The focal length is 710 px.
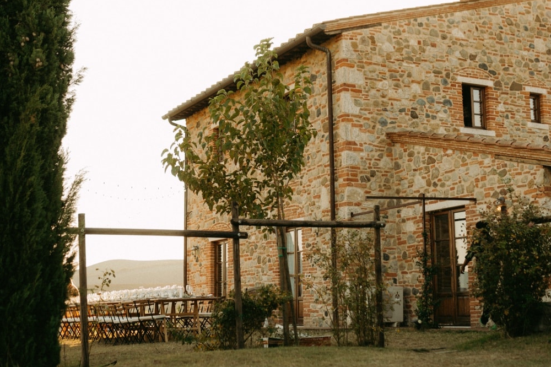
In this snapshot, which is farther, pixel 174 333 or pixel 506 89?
pixel 506 89

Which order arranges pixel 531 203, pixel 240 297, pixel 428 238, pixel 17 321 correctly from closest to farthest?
1. pixel 17 321
2. pixel 240 297
3. pixel 531 203
4. pixel 428 238

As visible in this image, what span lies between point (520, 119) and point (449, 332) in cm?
545

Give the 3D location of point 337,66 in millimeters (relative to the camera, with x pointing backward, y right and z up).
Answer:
(-12386, 1089, 2049)

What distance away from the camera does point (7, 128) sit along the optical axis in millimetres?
6333

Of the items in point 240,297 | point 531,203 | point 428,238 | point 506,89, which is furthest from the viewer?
point 506,89

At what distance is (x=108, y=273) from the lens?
29.3 ft

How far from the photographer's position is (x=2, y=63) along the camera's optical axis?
6.47 metres

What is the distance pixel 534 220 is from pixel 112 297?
35.7 ft

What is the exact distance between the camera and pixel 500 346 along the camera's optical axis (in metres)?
7.89

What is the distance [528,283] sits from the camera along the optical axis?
827 centimetres

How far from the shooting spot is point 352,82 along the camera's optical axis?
12314 mm

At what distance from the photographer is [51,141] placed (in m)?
6.66

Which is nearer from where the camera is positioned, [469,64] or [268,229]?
[268,229]

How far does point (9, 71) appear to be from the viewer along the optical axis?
255 inches

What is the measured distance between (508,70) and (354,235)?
715 centimetres

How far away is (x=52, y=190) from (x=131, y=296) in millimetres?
9682

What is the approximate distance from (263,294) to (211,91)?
8.04m

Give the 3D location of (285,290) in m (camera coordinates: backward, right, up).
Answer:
(-8.37, 0.12, -1.25)

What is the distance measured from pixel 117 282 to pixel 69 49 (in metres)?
59.1

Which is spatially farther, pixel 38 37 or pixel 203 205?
pixel 203 205

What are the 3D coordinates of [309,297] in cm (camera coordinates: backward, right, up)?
(-1279, 62, -203)

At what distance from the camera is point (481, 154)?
420 inches
